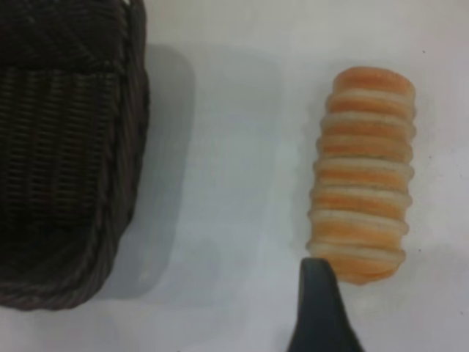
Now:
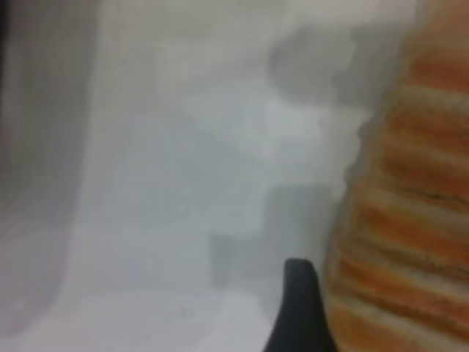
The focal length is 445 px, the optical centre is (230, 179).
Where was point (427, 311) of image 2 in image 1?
[355, 204]
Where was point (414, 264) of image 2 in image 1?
[345, 184]
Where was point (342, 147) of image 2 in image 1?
[314, 160]
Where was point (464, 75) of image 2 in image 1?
[351, 106]
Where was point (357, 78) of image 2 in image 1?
[316, 128]
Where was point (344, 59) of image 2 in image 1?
[308, 120]
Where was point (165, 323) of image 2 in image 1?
[230, 266]
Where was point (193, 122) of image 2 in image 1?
[239, 157]
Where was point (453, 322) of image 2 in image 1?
[368, 206]
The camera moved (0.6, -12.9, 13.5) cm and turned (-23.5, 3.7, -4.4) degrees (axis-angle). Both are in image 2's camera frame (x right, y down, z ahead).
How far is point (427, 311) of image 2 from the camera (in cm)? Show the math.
Match in image 1: (355, 204)
Lens distortion: small
Without the rotation = (355, 204) rotated by (23.5, -3.7, 4.4) degrees = (336, 25)
Parallax in y = 25 − 311 = -286 px
Pixels from centre = 25 − 179 = -154 px
Depth = (focal length × move down − pixels from centre × move ahead) / parallax = (445 × (-12.9) − (-154) × 13.5) / (-286) = (-5740.5 − (-2079)) / (-286) = -3661.5 / (-286) = 12.8 cm
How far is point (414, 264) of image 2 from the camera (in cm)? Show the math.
Match in image 1: (345, 184)
Lens distortion: small
Without the rotation = (345, 184) rotated by (23.5, -3.7, 4.4) degrees = (329, 2)
Parallax in y = 2 − 264 = -262 px
Pixels from centre = 2 − 179 = -177 px
Depth = (focal length × move down − pixels from centre × move ahead) / parallax = (445 × (-12.9) − (-177) × 13.5) / (-262) = (-5740.5 − (-2389.5)) / (-262) = -3351 / (-262) = 12.8 cm
